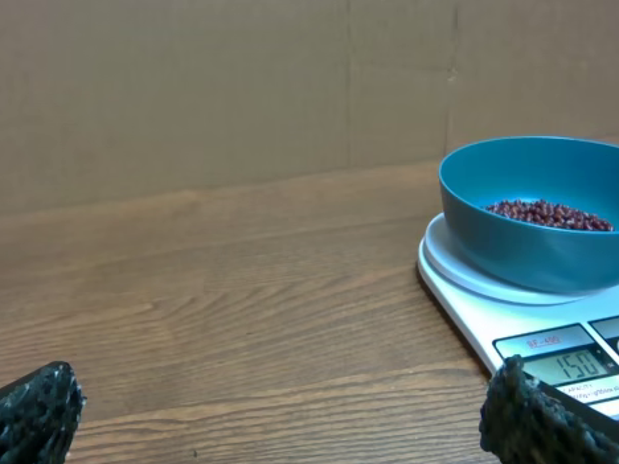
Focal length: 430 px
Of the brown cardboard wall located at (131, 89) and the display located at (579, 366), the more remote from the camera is the brown cardboard wall.
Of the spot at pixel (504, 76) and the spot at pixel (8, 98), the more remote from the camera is the spot at pixel (504, 76).
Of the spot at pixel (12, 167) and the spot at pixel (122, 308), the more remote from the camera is the spot at pixel (12, 167).
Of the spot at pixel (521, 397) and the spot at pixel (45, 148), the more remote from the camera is the spot at pixel (45, 148).
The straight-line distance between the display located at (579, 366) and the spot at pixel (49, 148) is 611 millimetres.
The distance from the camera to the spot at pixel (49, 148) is 546 millimetres.
